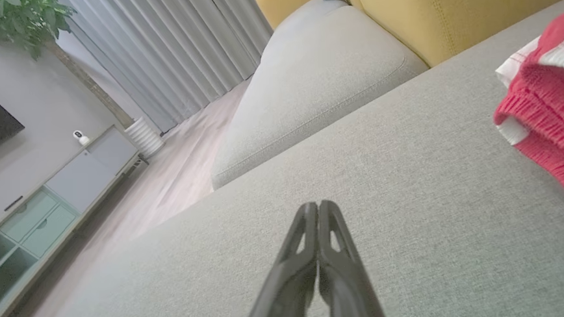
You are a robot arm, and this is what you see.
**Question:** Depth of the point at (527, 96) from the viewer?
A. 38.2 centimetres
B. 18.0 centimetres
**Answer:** B

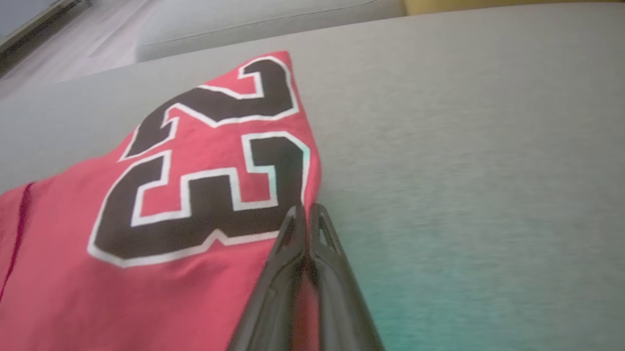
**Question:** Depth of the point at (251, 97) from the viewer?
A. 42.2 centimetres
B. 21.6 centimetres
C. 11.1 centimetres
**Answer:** C

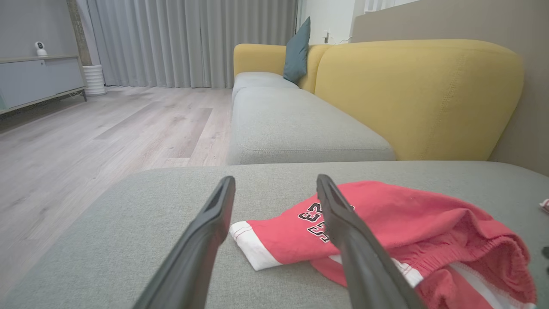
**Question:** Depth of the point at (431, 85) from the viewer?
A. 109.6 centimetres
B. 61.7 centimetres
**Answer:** B

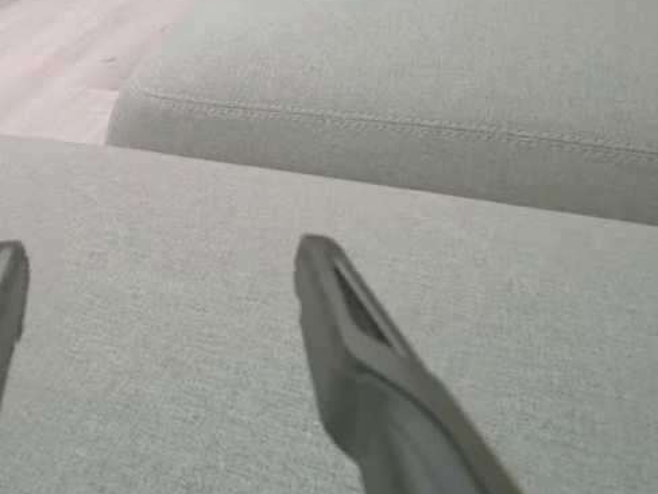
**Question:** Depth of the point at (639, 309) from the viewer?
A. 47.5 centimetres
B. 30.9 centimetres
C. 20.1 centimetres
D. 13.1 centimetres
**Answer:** B

